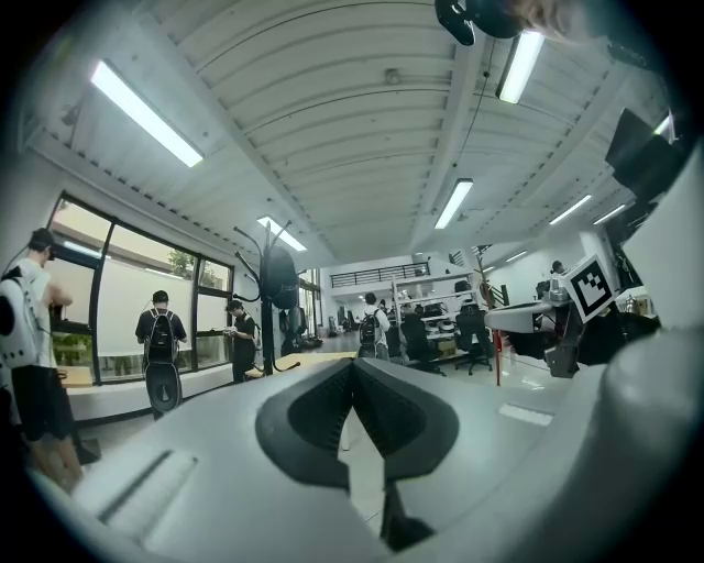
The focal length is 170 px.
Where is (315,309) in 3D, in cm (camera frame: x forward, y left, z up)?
(544.1, 119.0, -98.7)

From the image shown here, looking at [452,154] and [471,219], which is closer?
[452,154]

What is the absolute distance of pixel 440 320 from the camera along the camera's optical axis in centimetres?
340.0

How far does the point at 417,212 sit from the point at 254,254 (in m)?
3.782

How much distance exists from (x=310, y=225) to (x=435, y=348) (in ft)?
10.408

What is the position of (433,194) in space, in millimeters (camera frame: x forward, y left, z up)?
(1957, -1126, 1168)

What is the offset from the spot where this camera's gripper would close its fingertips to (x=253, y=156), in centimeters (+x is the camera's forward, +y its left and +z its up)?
(114.6, 95.3, 126.0)

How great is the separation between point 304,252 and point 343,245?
37.86 inches

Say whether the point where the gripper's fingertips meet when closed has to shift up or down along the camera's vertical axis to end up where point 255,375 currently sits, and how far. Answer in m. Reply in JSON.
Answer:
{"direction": "down", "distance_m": 0.853}

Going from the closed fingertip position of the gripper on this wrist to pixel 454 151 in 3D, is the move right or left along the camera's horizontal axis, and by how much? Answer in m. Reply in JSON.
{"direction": "right", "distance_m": 1.040}

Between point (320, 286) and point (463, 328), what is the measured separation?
13.885 feet

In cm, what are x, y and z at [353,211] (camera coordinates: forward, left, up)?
(260.8, -5.0, 113.0)

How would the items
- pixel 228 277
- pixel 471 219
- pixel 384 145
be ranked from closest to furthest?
pixel 384 145, pixel 471 219, pixel 228 277

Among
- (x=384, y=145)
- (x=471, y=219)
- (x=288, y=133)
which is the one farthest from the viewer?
(x=471, y=219)

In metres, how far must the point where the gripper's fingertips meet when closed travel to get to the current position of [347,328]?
5.727

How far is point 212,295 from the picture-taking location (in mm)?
2844

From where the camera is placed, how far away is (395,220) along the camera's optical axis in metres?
2.948

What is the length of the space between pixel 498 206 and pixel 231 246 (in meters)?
5.489

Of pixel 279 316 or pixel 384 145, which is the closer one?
pixel 384 145

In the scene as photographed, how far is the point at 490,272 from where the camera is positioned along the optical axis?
18.858 feet

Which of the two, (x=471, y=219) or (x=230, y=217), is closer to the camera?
(x=230, y=217)

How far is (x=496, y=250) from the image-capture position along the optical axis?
4917 mm

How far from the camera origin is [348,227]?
3057 millimetres

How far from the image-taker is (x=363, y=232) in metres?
3.319

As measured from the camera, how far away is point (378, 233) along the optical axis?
11.204 feet

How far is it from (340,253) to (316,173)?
2.549 metres

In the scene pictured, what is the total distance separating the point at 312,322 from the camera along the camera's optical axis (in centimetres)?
533.9
